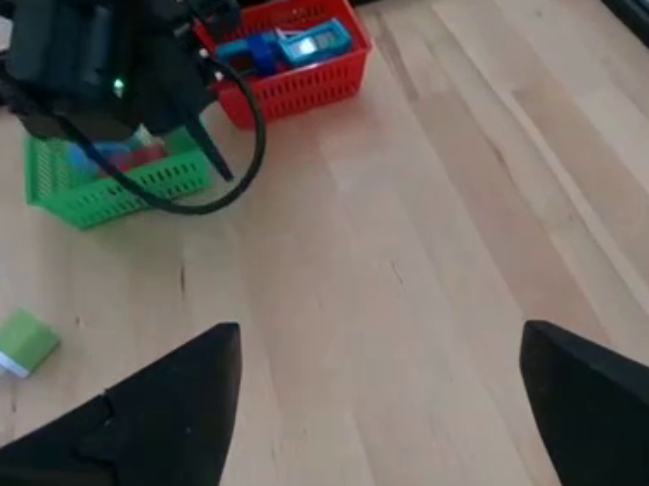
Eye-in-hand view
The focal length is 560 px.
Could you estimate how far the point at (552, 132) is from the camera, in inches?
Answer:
19.6 in
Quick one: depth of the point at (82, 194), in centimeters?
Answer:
46.1 cm
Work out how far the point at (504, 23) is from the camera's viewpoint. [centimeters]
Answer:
58.6 cm
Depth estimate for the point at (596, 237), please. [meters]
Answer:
0.433 m
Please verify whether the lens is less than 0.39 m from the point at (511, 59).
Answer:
no
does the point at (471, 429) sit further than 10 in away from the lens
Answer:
yes
